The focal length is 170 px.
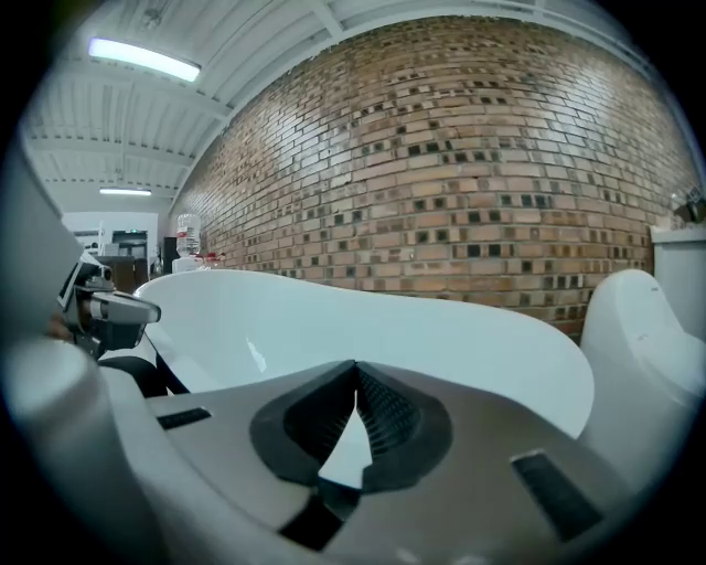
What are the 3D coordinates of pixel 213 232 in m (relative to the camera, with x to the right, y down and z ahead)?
(-1.403, -0.481, 1.349)

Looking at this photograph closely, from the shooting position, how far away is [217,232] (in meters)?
1.29

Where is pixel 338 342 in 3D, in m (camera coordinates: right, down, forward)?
(-0.065, 0.267, 0.684)

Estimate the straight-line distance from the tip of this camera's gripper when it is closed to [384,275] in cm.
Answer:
56.8

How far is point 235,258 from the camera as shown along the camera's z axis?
3.777ft

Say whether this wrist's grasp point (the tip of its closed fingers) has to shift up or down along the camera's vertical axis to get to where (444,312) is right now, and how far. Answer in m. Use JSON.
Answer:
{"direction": "down", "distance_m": 0.054}

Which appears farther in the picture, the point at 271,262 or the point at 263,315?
the point at 271,262

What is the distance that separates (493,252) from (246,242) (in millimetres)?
1391

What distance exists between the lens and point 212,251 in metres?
1.38

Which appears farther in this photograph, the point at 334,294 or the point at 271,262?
the point at 271,262

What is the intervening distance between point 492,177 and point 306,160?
866 millimetres

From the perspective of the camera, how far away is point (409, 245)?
598 mm

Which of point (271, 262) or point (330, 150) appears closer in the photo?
point (330, 150)

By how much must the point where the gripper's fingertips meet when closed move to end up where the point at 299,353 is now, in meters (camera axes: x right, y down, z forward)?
(-0.247, 0.295, 0.624)

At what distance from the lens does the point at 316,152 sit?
734 millimetres

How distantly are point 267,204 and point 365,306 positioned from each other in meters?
0.87

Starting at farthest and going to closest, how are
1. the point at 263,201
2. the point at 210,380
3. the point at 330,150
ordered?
the point at 263,201, the point at 330,150, the point at 210,380

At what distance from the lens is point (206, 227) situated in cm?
144.1

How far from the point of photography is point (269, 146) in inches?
34.98

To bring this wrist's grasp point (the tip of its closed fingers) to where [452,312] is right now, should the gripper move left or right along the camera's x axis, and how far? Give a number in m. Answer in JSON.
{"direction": "right", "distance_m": 0.325}

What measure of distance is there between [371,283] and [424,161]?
0.53 m

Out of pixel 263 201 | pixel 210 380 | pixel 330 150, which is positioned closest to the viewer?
pixel 210 380

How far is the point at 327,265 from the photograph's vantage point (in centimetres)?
77.0

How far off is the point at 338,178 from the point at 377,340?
0.72 meters

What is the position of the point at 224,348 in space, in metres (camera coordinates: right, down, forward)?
(-0.574, 0.304, 0.604)

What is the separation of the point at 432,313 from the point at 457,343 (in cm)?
12.5

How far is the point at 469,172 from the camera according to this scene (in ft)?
1.53
